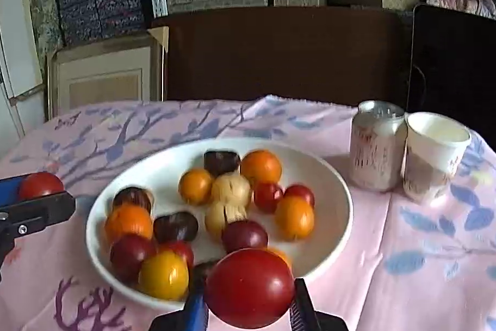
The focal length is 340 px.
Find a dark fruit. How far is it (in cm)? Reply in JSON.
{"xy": [240, 234], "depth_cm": 26.9}
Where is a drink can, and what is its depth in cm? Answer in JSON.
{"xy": [378, 131], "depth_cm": 32.8}
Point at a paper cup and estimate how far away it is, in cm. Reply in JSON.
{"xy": [436, 143], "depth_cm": 28.9}
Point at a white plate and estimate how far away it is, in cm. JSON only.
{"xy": [158, 173], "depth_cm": 39.4}
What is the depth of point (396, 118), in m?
0.326
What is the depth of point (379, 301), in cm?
24.8
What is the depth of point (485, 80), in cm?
78.7
